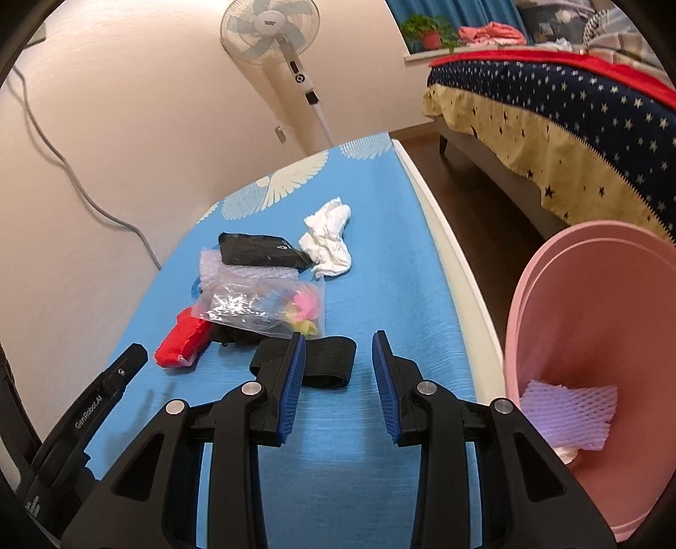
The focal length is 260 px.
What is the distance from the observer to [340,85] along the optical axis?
3.681 feet

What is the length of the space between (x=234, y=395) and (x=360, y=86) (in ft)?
4.98

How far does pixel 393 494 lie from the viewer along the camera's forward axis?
0.300ft

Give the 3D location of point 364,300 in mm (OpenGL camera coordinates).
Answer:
(20, -17, -190)

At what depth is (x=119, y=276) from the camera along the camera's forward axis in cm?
32.7

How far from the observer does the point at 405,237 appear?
204mm

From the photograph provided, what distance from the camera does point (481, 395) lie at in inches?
4.12

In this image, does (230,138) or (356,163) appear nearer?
(356,163)

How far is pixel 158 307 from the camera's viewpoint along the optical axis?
0.33m

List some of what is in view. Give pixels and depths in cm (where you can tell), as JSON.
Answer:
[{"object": "purple foam net", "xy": [566, 416]}, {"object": "white tissue", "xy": [330, 241], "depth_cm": 23.7}, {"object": "clear pouch", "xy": [262, 304]}, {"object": "pink bin", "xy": [600, 321]}, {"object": "black band", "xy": [325, 361]}]

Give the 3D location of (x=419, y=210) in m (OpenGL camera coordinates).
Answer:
(0.072, 0.059, -0.217)

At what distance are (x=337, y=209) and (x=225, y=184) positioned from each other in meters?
0.56

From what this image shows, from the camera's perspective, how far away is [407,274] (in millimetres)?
180

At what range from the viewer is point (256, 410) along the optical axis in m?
0.07

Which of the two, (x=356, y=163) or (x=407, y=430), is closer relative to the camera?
(x=407, y=430)

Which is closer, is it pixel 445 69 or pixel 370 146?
pixel 370 146

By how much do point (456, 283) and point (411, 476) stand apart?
0.400 ft

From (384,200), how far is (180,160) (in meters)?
0.53
